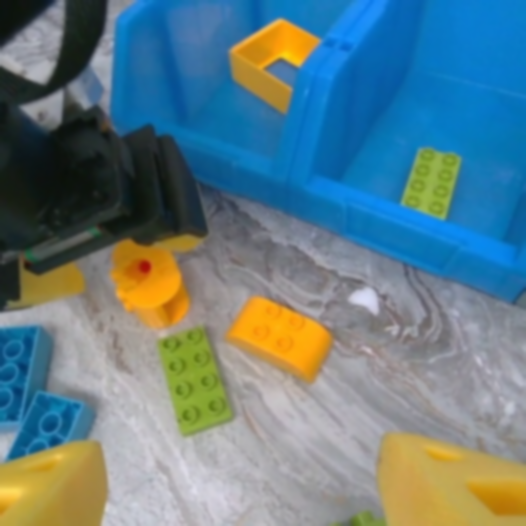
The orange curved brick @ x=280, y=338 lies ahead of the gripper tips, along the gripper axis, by 16.8 cm.
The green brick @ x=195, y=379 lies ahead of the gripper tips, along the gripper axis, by 16.1 cm.
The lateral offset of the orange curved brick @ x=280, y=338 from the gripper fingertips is 2.7 cm right.
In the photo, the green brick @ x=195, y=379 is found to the left of the gripper.
